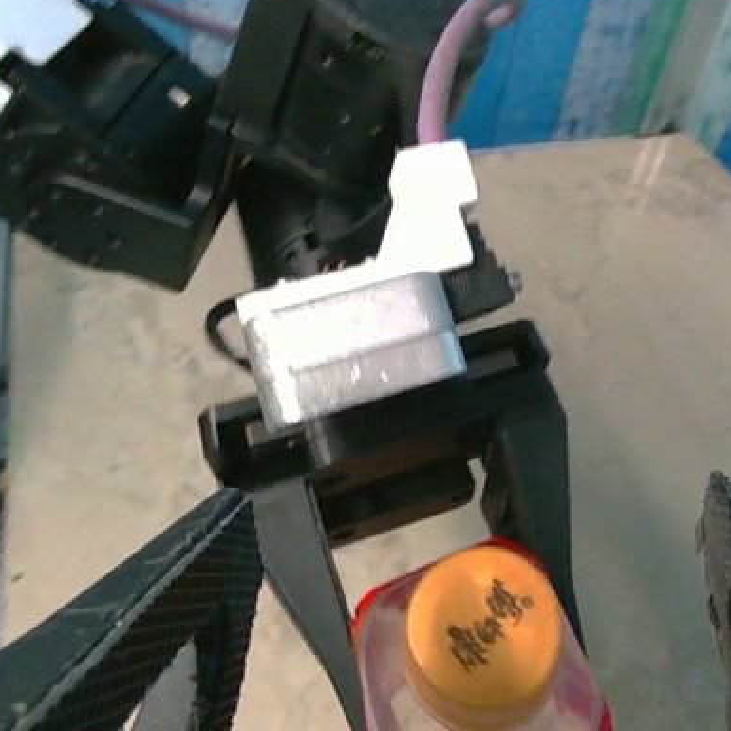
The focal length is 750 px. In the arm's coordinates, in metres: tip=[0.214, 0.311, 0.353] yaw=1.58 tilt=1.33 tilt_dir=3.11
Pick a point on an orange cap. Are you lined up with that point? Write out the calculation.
Orange cap: pixel (471, 640)
Where the gripper would land if it went straight down: (429, 668)
Offset right in the picture ≈ 0.007 m
Offset up in the picture ≈ 0.004 m
Picture right, in the arm's axes = (cos(yaw), sin(yaw)) = (cos(1.58), sin(1.58)) = (-0.009, 1.000)
Picture up, in the arm's axes = (-sin(yaw), cos(yaw)) = (-1.000, -0.009)
Move = offset right × picture right + offset up × picture up = 0.007 × (-0.009, 1.000) + 0.004 × (-1.000, -0.009) = (-0.004, 0.007) m
Target = tip + move = (0.214, 0.311) + (-0.004, 0.007) = (0.210, 0.318) m
Length of the move = √((-0.004)² + 0.007²) = 0.008 m
Lined up (within 0.02 m)? 0.008 < 0.02, so yes
